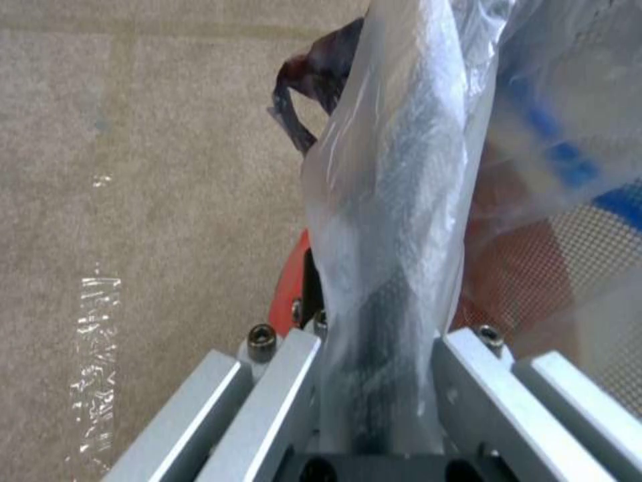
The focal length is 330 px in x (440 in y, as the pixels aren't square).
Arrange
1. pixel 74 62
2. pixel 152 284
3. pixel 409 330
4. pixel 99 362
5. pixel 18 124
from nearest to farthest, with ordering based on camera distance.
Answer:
pixel 409 330 < pixel 99 362 < pixel 152 284 < pixel 18 124 < pixel 74 62

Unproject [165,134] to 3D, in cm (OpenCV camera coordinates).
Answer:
(-24.0, -12.4, 50.7)

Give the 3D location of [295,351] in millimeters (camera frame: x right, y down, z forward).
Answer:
(-6, 22, 86)

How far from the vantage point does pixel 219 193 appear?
1.559 ft

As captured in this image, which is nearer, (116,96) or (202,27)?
(116,96)

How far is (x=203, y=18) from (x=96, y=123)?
0.944 ft

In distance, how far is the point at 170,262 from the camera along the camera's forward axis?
0.41 meters

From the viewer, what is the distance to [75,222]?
16.27 inches

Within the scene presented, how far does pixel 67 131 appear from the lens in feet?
1.56

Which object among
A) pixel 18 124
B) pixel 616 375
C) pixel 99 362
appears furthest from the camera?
pixel 18 124

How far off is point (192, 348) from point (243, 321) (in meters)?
0.06

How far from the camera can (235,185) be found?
1.598 ft

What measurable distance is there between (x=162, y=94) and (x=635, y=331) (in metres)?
0.61

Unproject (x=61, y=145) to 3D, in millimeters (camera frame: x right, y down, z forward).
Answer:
(-369, -102, 463)

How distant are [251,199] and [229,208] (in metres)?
0.03

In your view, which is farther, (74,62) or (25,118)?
(74,62)

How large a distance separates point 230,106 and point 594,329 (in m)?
0.53

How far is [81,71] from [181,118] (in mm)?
181

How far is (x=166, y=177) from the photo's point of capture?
470mm

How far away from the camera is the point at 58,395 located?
32.7 centimetres

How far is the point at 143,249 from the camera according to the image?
0.41 meters

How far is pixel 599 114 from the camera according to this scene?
0.15 meters

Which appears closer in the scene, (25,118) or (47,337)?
(47,337)
